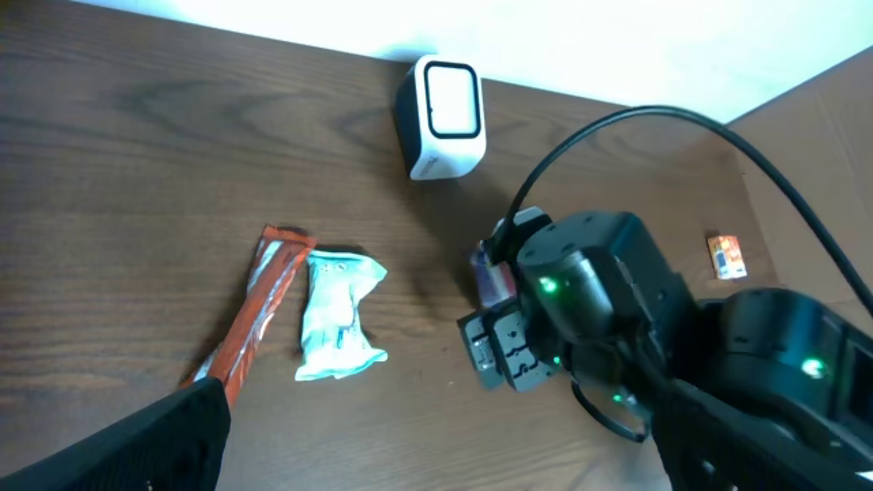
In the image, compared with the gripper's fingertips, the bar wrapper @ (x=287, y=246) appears higher.
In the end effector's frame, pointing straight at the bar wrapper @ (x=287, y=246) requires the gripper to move down.
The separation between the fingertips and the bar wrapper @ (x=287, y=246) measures 0.351 metres.
